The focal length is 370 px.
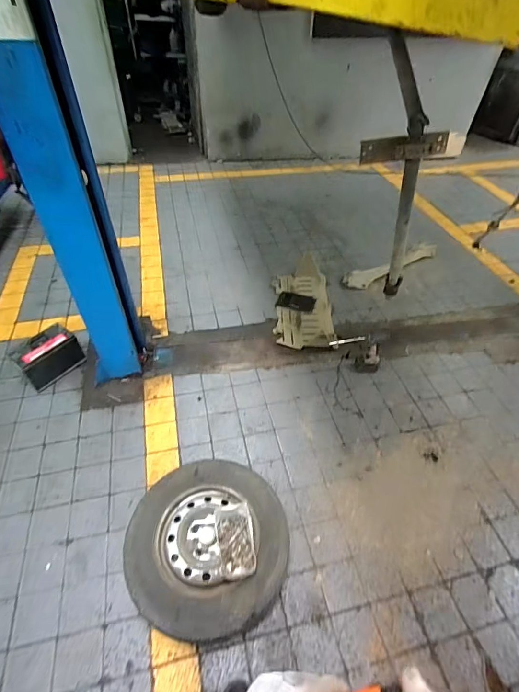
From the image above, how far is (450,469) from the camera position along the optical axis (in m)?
1.694

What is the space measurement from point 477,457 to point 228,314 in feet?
5.223

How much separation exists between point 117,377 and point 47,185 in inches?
40.58

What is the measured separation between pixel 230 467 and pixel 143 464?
0.463m

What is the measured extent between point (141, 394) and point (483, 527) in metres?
1.725

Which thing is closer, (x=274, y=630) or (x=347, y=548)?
(x=274, y=630)

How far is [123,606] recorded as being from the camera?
1322 mm

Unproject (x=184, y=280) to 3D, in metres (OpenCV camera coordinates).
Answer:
(-0.553, -0.479, 2.691)

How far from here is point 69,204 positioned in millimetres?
1323

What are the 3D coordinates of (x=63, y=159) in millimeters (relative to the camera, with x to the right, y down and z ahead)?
(-650, -622, 1217)

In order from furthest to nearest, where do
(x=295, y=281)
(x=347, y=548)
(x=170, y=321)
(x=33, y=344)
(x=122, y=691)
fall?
(x=295, y=281) → (x=170, y=321) → (x=33, y=344) → (x=347, y=548) → (x=122, y=691)

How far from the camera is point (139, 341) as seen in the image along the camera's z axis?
2150 mm

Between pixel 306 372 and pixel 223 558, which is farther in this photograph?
pixel 306 372

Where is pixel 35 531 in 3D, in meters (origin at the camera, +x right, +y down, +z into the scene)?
(-0.908, 0.751, 1.482)

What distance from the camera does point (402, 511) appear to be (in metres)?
1.573

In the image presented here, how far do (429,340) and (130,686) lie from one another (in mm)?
2105

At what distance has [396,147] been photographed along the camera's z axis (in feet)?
5.294

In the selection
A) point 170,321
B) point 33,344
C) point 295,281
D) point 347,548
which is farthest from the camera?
point 295,281

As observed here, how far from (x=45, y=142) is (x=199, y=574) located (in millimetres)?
1521

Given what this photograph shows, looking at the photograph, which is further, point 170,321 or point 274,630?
point 170,321

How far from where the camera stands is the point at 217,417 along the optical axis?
187.3cm

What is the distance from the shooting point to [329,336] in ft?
7.264

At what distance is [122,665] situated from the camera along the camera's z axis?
1208mm
